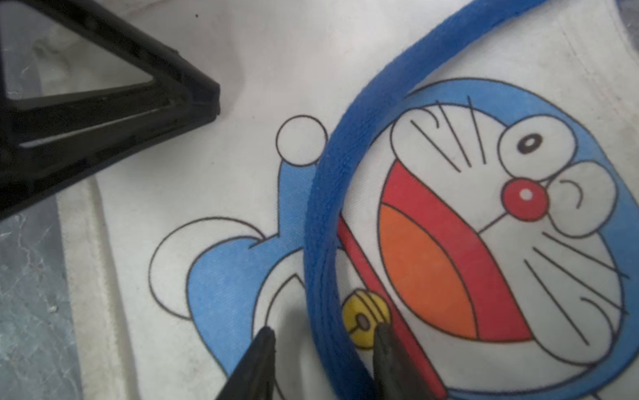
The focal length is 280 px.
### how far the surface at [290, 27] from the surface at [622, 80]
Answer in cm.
Straight line: 15.5 centimetres.

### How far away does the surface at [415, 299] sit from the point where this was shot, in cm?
Around 11.2 centimetres.

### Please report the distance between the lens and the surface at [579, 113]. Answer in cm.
The surface at [579, 113] sits about 12.0 centimetres away.

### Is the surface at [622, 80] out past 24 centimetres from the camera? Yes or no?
no

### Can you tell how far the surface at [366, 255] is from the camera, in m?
Roughly 0.116 metres.

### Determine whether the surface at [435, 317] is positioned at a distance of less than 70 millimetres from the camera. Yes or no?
no

